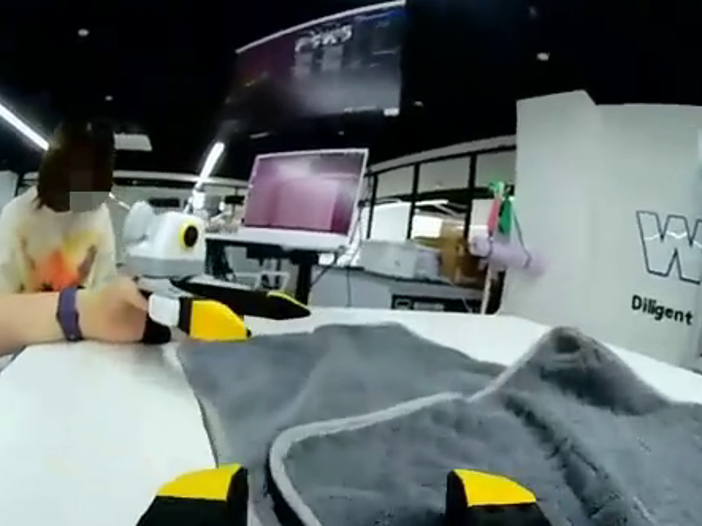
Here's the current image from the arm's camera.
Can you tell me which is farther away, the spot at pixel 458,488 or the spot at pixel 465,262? The spot at pixel 465,262
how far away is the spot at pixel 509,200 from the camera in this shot 7.8 ft
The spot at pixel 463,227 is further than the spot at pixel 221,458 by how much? 12.6 ft
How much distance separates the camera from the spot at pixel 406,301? 7.9 ft
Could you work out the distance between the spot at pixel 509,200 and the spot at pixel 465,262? 2.2 ft
